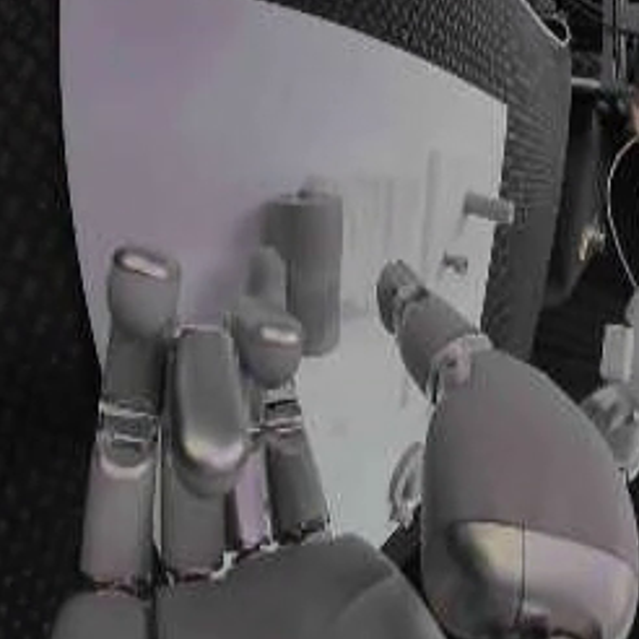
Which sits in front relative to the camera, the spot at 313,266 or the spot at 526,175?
spot at 313,266
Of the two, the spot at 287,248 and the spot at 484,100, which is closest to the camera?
spot at 287,248
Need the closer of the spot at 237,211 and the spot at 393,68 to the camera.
spot at 237,211
